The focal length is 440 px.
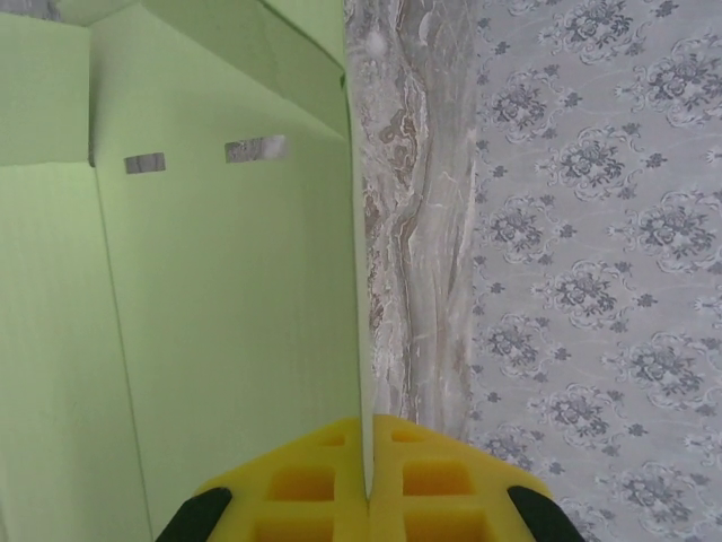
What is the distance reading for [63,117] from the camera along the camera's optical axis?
0.130 m

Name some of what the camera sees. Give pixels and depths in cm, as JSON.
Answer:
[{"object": "paper box", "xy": [203, 316], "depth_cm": 14.0}]

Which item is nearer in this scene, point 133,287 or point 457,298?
point 133,287

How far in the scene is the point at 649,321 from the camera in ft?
1.221

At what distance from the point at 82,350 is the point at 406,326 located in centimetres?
23.0

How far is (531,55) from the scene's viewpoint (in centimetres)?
40.3

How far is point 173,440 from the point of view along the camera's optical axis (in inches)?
6.00

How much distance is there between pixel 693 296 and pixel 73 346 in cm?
41.9

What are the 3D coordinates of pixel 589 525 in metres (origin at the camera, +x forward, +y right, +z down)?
(0.418, 0.217, 0.243)

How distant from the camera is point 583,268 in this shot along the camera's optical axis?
39.7 centimetres

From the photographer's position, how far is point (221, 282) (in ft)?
0.444

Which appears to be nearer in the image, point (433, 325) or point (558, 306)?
point (433, 325)

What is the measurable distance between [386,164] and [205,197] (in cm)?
18.5

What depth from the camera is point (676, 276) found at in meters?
0.358

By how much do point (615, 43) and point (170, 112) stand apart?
383 mm

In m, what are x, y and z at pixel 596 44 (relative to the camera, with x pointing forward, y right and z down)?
(0.373, 0.200, -0.194)

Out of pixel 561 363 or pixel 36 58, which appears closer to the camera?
pixel 36 58

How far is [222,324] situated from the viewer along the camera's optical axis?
0.452ft
